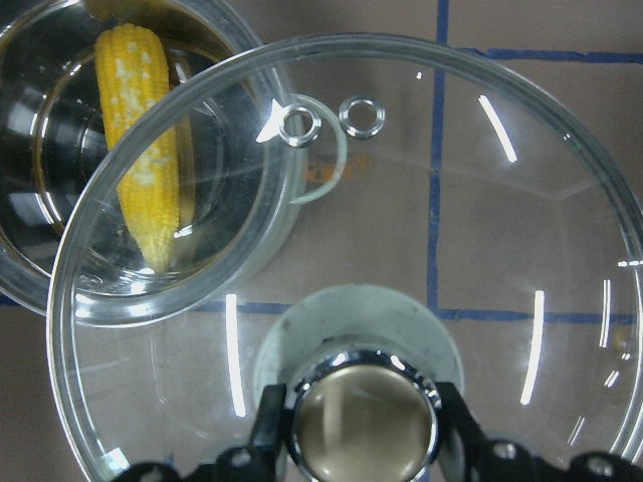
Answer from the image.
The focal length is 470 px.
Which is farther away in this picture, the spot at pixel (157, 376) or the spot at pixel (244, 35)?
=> The spot at pixel (157, 376).
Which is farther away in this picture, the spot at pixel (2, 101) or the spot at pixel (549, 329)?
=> The spot at pixel (549, 329).
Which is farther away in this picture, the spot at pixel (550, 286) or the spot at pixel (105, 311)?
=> The spot at pixel (550, 286).
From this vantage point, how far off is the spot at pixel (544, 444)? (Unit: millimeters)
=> Approx. 430 mm.
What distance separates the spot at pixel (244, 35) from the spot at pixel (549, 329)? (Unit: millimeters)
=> Approx. 357 mm.
